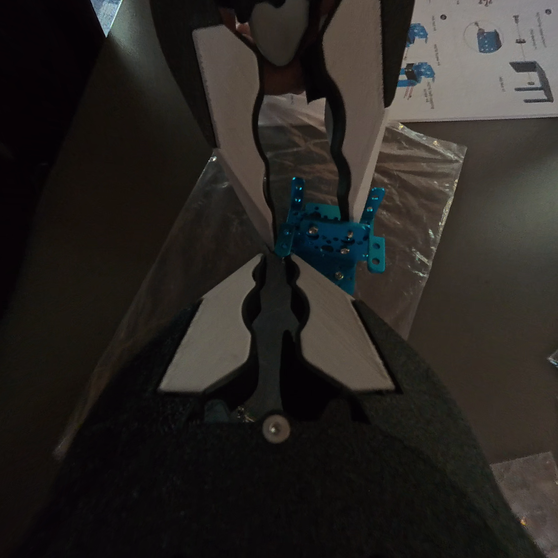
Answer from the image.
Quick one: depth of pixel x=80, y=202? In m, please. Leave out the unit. 0.170
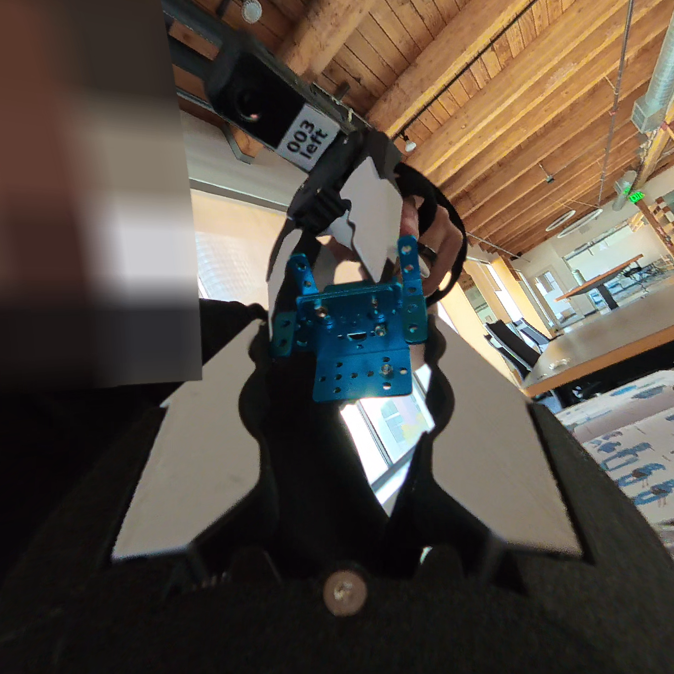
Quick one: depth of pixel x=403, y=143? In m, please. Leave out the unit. 4.061
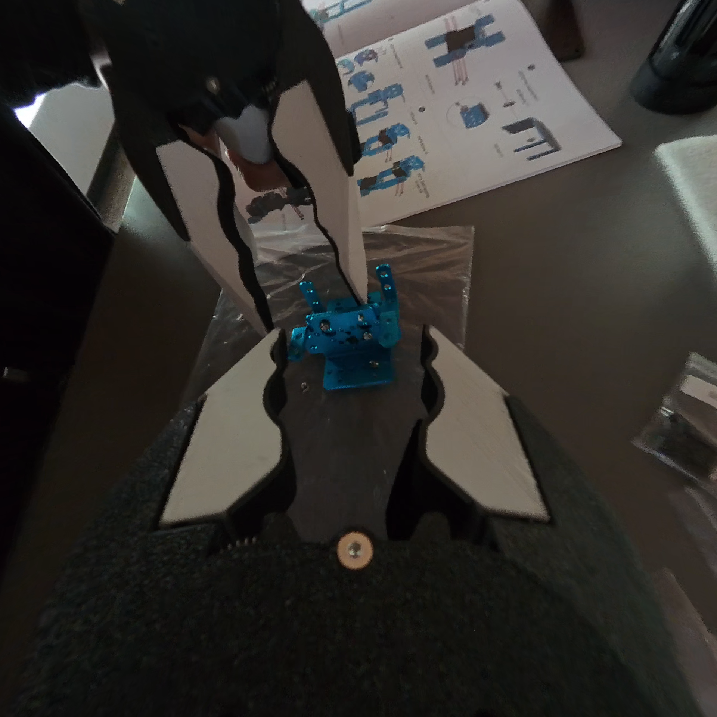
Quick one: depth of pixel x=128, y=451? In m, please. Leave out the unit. 0.199
